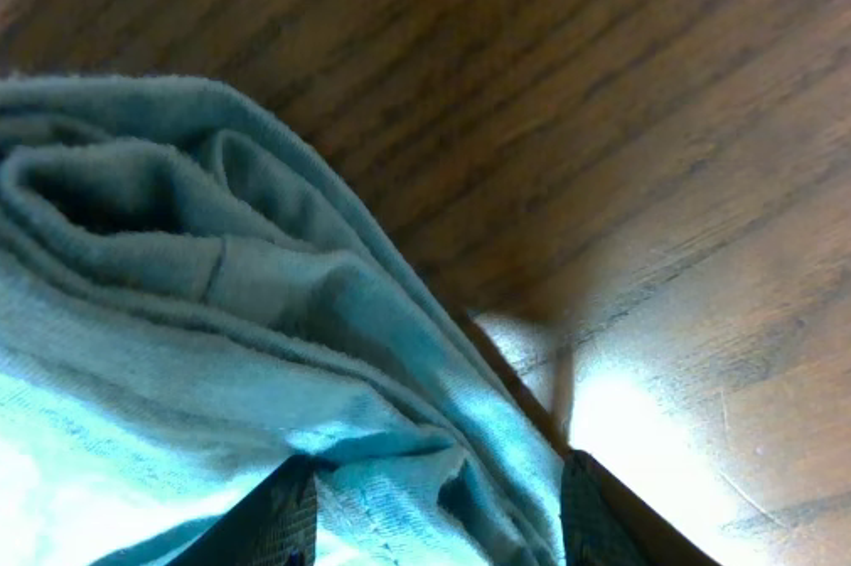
What lateral offset separates the thin fabric at (179, 327) from the gripper's fingertips, in millimetres? Answer in JSON. Use signs: + is right. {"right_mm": -35}
Does the robot need to move its hand up or down, as its camera sees things, to point at the thin fabric at (179, 327)? Answer in JSON. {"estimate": "up"}
Depth of the thin fabric at (179, 327) from the viewer, in millimetres? Answer in JSON. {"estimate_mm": 75}
